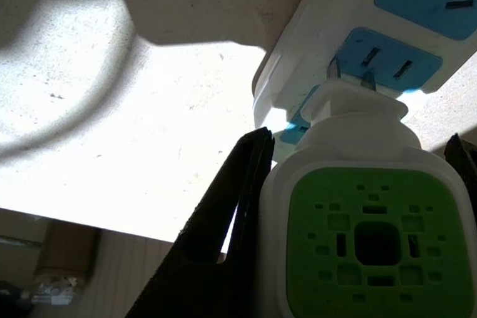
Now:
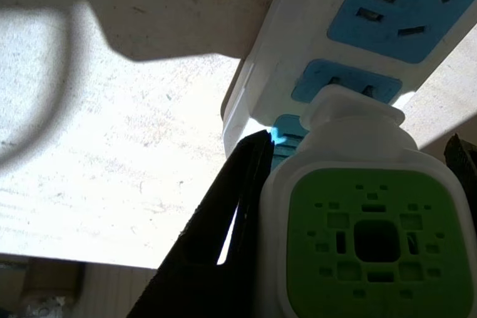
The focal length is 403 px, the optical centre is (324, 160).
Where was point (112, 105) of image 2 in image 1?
[164, 62]
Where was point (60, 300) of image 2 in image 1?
[72, 280]
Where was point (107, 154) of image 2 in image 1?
[151, 115]
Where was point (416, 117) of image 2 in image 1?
[466, 98]
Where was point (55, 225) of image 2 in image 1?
[89, 189]
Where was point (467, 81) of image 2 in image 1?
out of view
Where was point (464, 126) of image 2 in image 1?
out of view
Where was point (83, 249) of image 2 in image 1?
[113, 217]
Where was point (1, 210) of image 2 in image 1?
[40, 169]
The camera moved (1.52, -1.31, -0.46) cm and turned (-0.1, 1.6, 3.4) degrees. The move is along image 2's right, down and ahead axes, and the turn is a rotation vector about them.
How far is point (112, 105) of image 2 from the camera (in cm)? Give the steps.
In image 1: (164, 62)
Lens distortion: small
Without the rotation = (164, 62) rotated by (0.1, -1.6, -3.4) degrees = (145, 70)
Shift in y = 70 - 105 = -35 px
Pixels from centre = 70 - 160 = -90 px
Depth = (focal length × move down - pixels from centre × move ahead) / shift = (403 × (-1.31) - (-90) × (-0.46)) / (-35) = (-527.93 - 41.4) / (-35) = -569.33 / (-35) = 16.3 cm
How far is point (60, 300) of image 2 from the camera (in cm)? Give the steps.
In image 1: (72, 280)
Lens distortion: small
Without the rotation = (72, 280) rotated by (0.1, -1.6, -3.4) degrees = (64, 297)
Shift in x = 64 - 60 = 4 px, too small to triangulate
Estimated depth ≈ 134.3 cm
